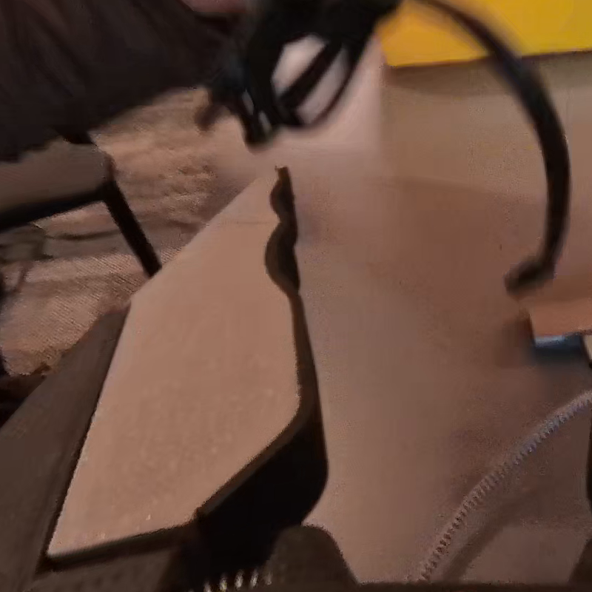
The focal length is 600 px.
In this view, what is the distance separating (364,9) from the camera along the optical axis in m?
0.130

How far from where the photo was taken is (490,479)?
20.2cm

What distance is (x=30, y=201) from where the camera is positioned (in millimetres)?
519

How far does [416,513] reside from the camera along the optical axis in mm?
211

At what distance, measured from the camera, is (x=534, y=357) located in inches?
9.21

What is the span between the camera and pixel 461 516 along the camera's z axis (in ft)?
0.660

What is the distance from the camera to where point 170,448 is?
0.078 metres
